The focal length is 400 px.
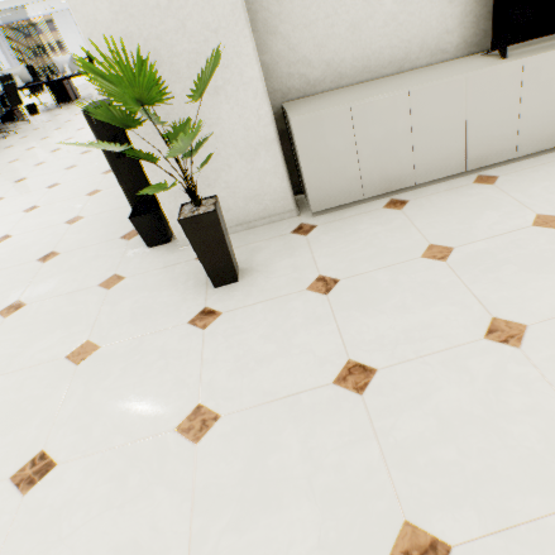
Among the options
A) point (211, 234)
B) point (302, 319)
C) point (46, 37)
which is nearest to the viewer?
point (302, 319)

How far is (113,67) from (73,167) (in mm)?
5109

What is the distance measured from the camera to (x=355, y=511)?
4.69ft

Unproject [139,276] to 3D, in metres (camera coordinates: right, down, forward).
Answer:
(-1.01, -0.02, 3.17)

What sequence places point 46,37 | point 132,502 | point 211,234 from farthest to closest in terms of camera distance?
point 46,37 → point 211,234 → point 132,502

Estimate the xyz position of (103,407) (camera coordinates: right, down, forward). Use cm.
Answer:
(-86, 65, 218)

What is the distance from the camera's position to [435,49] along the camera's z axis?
3057 millimetres

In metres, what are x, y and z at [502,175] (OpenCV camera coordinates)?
(1.80, -0.82, 3.02)

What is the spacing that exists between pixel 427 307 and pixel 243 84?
1.91m

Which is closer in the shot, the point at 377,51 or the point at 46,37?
the point at 377,51

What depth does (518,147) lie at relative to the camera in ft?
9.97

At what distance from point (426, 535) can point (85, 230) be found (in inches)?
155

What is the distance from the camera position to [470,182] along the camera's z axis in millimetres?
3047

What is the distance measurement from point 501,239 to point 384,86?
1425mm

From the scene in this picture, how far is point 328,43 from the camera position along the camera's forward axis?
2.98 m

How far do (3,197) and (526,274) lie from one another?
6368 millimetres

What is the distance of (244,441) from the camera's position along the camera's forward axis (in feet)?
5.84

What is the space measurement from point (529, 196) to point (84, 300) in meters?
3.28

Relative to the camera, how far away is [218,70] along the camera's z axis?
2.68 meters

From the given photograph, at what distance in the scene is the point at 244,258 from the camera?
2994mm

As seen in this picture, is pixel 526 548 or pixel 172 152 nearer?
pixel 526 548

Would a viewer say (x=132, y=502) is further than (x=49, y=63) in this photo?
No

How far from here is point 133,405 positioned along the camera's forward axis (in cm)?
213
